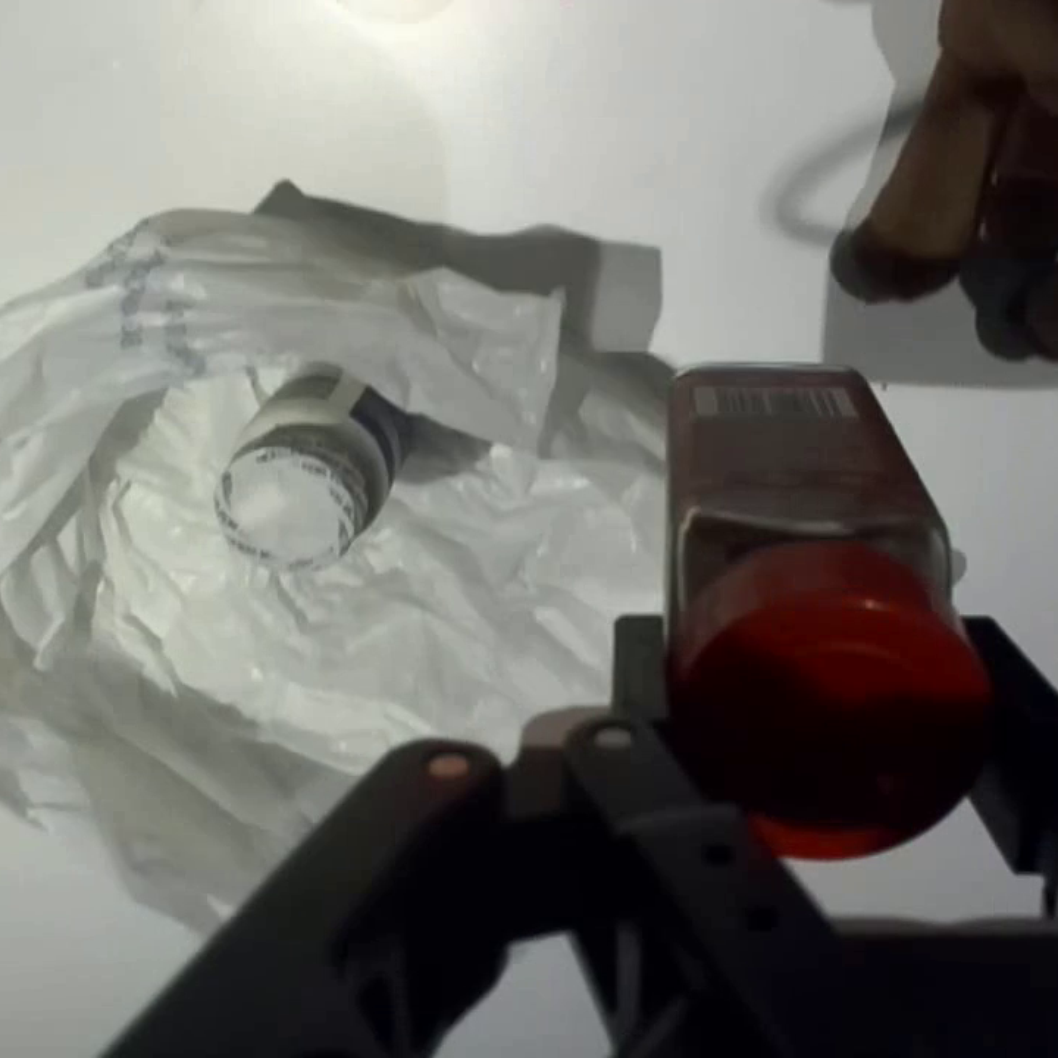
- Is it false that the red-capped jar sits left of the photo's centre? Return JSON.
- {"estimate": "yes"}
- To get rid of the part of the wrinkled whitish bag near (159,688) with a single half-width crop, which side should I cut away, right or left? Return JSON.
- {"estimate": "left"}
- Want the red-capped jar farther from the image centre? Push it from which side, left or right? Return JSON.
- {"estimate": "left"}
